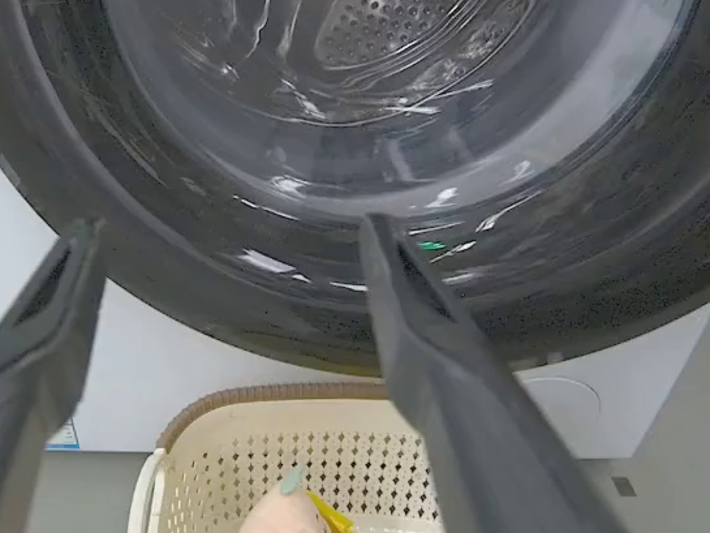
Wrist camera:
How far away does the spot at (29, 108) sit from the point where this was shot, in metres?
0.35 metres.
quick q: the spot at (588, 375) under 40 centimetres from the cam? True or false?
False.
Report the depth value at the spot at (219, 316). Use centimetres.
43 centimetres.
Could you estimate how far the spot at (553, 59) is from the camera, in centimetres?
42 centimetres.
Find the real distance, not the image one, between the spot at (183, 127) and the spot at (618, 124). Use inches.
11 inches.
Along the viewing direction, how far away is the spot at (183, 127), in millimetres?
411 millimetres.
